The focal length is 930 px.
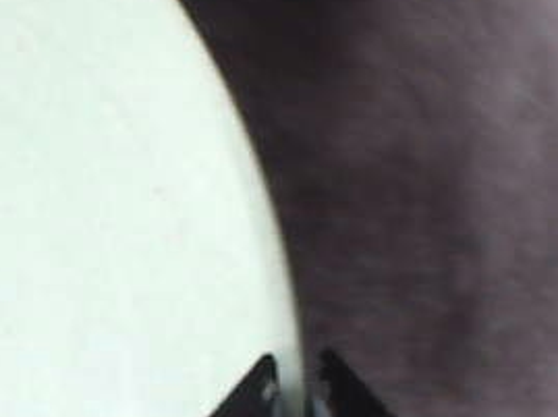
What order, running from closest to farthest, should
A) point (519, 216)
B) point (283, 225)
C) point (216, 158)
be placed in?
point (216, 158)
point (519, 216)
point (283, 225)

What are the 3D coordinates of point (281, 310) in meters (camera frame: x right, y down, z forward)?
(0.000, 0.013, 0.123)

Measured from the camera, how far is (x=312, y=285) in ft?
0.638

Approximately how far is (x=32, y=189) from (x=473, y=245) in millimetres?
82

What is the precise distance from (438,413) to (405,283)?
1.01 inches

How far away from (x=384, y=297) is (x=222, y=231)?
0.177 ft

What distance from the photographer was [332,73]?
19.7cm

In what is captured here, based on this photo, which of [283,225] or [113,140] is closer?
[113,140]

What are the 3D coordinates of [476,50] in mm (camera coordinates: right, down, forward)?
(39, -31, 182)

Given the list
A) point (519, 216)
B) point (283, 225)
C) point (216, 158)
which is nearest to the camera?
point (216, 158)

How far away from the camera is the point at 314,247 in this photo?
0.640ft

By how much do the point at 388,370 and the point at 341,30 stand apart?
7.2 centimetres

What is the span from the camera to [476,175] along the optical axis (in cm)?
17.9

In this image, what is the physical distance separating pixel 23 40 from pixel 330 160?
0.067 m

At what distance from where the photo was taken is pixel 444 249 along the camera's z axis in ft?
0.593

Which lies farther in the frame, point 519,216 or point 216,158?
point 519,216

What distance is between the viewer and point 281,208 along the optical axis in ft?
0.656

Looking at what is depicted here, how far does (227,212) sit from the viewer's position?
14.2 cm

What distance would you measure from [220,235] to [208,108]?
0.064 ft

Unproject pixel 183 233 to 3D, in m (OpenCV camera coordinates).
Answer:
(-0.015, 0.004, 0.147)

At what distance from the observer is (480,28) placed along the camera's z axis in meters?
0.182

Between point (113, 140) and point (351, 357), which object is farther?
point (351, 357)

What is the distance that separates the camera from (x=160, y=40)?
0.475 feet
